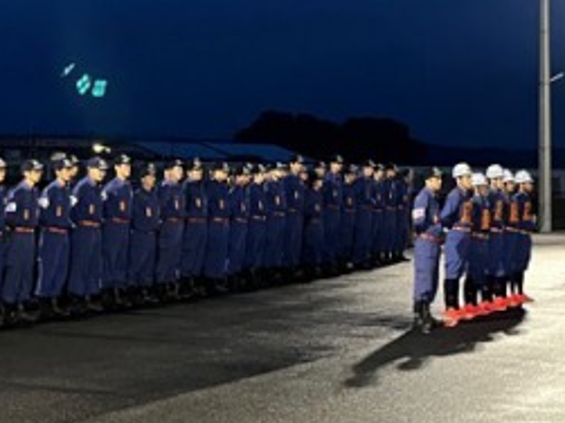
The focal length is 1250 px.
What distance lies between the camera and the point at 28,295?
50.1 feet

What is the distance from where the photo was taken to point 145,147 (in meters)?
57.2

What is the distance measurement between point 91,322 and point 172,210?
284 cm

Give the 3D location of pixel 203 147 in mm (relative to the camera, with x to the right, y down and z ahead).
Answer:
(-3802, -3103, 61031)

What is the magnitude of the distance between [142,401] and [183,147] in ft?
163

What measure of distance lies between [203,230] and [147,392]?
809 cm

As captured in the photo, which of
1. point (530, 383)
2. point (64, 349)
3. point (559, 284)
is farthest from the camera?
point (559, 284)

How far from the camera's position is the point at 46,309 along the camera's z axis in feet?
53.4

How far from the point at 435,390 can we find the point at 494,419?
50.1 inches

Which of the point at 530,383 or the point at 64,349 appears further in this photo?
the point at 64,349

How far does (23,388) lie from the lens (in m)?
10.6

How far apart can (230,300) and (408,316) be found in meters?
3.12

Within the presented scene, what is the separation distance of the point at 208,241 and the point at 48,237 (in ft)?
11.5

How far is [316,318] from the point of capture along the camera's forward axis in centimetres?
1562

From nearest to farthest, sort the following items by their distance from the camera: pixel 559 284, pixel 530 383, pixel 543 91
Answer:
pixel 530 383, pixel 559 284, pixel 543 91

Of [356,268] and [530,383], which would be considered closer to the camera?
[530,383]

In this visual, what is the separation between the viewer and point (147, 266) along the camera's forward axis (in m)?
17.0

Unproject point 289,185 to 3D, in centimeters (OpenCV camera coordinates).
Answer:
(12, -42, 2062)

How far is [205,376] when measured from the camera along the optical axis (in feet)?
36.4

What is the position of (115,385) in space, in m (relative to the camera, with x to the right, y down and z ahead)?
(-1.42, 1.49, 10.68)

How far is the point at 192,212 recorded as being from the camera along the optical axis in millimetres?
18126

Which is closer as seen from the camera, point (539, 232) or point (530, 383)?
point (530, 383)

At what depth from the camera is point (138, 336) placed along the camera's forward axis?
13963mm
